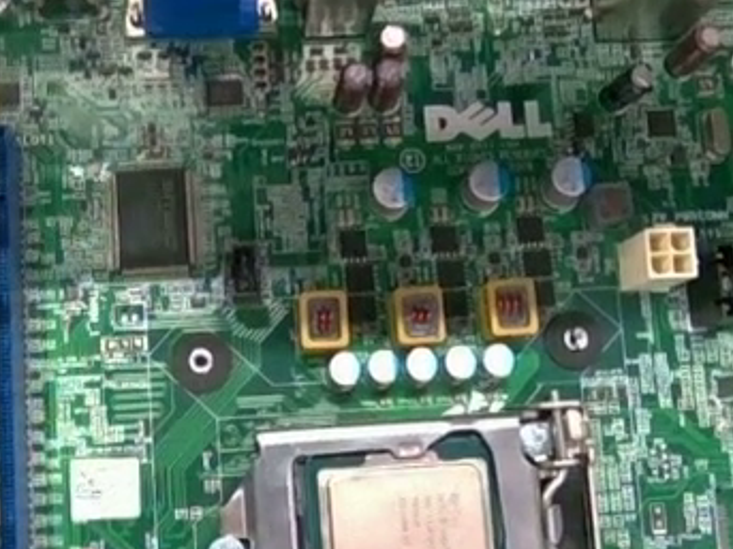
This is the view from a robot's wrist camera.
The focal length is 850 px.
If I'm looking through this camera, how far away is point 28,468? Tell me briefly.
=> Depth: 6.1 inches.
Between point 541,69 and point 251,445, which is further from where the shot was taken? Tell me briefly.
=> The more distant is point 541,69.
Point 152,513: more than 5 inches from the lens or not? (Y/N)
=> Y
Estimate how far from the lens point 605,421 is. Tell me briefly.
=> 6.8 inches, roughly.
What's the camera's distance to point 310,184? Tell me briefly.
=> Point 310,184 sits about 6.9 inches away.
Find the distance between point 407,270 and the camera. Tell me briefly.
=> It's 6.8 inches away.
